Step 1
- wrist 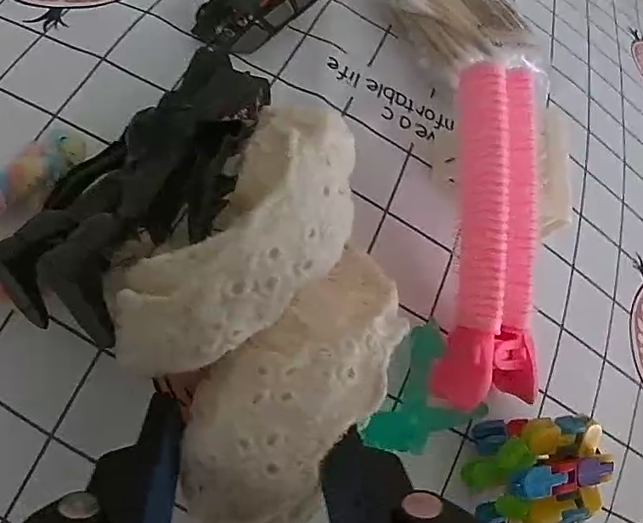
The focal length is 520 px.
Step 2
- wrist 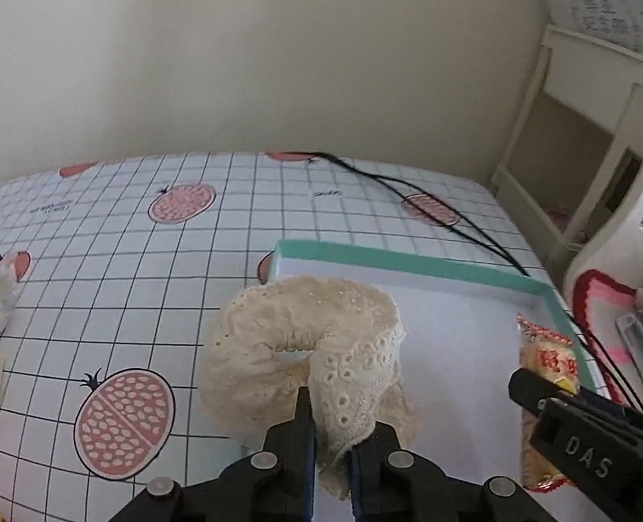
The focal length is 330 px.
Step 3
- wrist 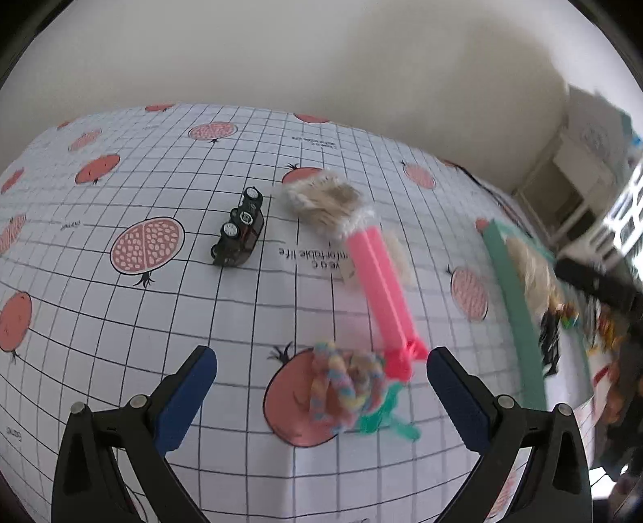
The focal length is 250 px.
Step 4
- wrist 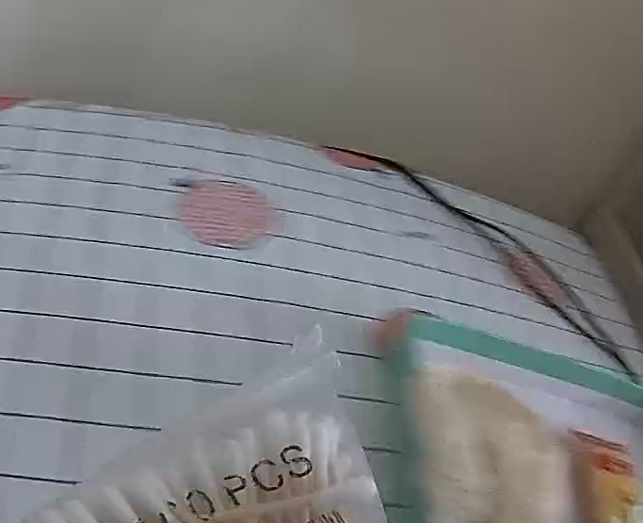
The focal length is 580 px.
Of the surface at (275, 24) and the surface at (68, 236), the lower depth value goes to the surface at (68, 236).
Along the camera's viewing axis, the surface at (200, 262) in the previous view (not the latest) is 7 in out.
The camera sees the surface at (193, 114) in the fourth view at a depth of 21 in.
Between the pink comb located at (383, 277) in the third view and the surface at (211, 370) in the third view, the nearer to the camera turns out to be the surface at (211, 370) in the third view.
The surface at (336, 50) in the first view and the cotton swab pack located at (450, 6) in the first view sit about 2 in from each other.
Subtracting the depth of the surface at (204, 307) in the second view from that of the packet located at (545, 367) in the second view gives -3 in.
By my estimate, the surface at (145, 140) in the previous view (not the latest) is 10 in from the camera.
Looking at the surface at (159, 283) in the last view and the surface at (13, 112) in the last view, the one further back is the surface at (13, 112) in the last view.
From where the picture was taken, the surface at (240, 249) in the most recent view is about 13 in away.
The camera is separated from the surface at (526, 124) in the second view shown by 17 in.
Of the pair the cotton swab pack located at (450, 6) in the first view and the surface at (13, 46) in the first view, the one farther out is the cotton swab pack located at (450, 6) in the first view.
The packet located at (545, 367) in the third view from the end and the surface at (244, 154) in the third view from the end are 15 in apart.
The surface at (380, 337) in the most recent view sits 13 in from the camera.
